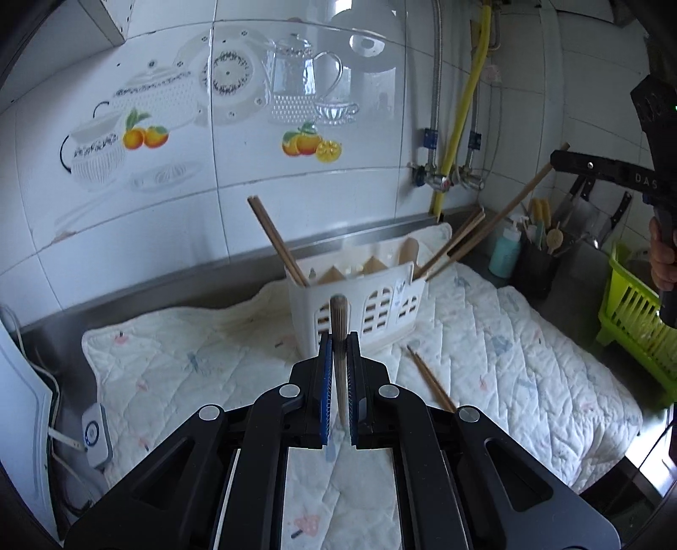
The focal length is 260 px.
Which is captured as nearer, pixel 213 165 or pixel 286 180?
pixel 213 165

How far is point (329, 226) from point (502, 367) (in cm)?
37.6

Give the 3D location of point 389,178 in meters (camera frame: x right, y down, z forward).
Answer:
(0.092, -0.181, 0.467)

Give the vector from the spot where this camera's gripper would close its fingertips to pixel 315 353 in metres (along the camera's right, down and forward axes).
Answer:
(-0.033, 0.069, 0.196)

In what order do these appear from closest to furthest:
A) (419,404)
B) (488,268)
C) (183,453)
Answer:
(183,453) → (419,404) → (488,268)

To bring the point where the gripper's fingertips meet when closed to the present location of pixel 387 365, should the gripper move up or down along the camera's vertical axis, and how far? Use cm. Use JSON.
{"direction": "down", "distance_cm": 9.6}

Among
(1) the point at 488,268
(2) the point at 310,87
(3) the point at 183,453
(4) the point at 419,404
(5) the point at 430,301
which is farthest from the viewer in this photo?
(1) the point at 488,268

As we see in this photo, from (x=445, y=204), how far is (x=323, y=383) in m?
0.60

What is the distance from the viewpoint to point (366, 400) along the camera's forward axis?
7.2cm

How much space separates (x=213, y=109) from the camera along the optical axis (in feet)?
0.85

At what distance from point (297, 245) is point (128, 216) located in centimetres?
27.0

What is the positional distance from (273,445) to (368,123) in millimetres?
452

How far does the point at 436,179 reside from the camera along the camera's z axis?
450 mm

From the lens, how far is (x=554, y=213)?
616 mm

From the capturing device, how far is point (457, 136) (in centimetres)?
45.1

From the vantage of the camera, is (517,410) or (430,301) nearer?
(517,410)

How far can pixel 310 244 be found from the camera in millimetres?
425

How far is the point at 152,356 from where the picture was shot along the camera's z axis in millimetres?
317

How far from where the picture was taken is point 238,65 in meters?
0.24

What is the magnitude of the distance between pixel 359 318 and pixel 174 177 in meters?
0.31

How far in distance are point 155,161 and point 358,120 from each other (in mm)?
315

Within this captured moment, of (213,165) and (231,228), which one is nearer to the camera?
(213,165)

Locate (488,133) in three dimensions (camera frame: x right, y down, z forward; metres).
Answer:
(0.399, -0.378, 0.549)

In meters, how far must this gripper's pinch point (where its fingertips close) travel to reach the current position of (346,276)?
0.22

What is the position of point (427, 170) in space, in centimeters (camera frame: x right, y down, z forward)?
(17.0, -20.2, 46.4)

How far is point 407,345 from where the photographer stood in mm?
382

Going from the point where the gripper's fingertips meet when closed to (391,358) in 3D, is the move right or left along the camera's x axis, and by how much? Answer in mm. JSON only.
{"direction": "right", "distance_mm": 74}
